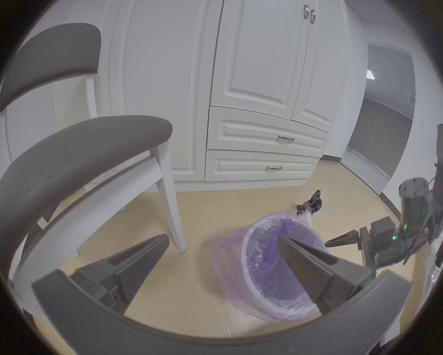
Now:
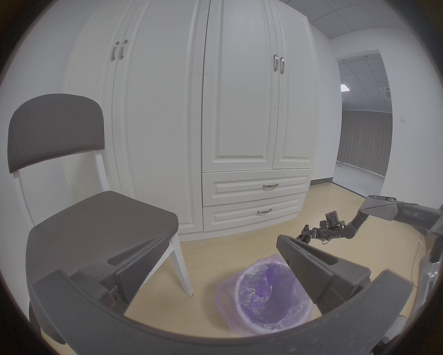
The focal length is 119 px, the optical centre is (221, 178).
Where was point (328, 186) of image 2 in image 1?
[336, 165]
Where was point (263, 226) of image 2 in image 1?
[269, 186]
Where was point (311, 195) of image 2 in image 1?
[320, 169]
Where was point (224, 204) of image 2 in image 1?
[231, 149]
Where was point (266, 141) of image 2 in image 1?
[288, 84]
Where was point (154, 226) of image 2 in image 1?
[133, 125]
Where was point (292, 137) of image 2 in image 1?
[317, 91]
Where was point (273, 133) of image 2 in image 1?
[297, 78]
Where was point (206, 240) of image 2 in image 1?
[206, 192]
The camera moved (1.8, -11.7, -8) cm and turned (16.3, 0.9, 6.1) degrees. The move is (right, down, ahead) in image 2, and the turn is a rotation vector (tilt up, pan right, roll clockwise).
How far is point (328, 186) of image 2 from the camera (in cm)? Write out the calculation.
Same point in image 1: (336, 165)
Lens distortion: too large to triangulate
Estimated depth ≈ 162.4 cm
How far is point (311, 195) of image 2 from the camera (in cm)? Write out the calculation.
Same point in image 1: (320, 169)
Lens distortion: too large to triangulate
Estimated depth ≈ 131.4 cm
